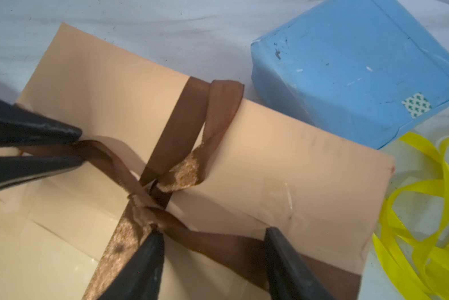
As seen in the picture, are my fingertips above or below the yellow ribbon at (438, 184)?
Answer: below
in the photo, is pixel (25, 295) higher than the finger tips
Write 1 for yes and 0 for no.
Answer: 0
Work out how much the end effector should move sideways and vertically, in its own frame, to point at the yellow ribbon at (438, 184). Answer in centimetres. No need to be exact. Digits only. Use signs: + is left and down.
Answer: -23, 5
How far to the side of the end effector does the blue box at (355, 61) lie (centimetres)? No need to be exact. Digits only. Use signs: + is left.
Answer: -13
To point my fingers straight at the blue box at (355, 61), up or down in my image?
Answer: up
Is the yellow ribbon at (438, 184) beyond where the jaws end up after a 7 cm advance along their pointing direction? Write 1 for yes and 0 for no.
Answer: 1
